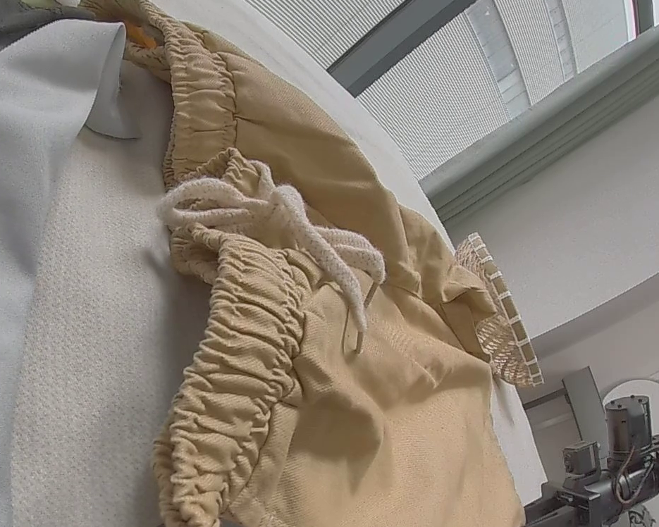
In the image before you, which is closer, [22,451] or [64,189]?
[22,451]

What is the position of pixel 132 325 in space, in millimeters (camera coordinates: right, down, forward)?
(-59, 18, 100)

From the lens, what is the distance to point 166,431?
7.0 cm

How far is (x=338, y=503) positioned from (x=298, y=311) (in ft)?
0.237

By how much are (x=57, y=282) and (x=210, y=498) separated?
7.4 cm

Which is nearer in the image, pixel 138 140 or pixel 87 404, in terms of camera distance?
pixel 87 404

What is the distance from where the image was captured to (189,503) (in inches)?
2.37

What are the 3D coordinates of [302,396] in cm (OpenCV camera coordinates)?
(-0.6, 3.6, 9.8)

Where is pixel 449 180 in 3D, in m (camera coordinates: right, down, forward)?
(0.607, -0.415, 1.915)

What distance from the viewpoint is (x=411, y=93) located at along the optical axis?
5.076 ft

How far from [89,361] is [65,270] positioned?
30mm

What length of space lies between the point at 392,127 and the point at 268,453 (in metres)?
1.734

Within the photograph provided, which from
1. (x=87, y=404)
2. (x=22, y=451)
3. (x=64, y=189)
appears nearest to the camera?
(x=22, y=451)

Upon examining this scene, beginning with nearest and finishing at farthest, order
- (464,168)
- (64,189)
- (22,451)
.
(22,451), (64,189), (464,168)

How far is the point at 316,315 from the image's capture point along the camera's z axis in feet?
0.361

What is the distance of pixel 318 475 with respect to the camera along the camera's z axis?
10.9 centimetres

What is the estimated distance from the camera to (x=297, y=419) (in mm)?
94

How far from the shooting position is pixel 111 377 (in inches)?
3.32

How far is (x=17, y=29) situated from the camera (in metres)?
0.091

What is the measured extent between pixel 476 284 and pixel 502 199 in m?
1.960

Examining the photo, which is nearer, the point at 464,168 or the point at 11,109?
the point at 11,109

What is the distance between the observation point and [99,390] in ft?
0.259

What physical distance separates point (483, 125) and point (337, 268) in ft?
6.417
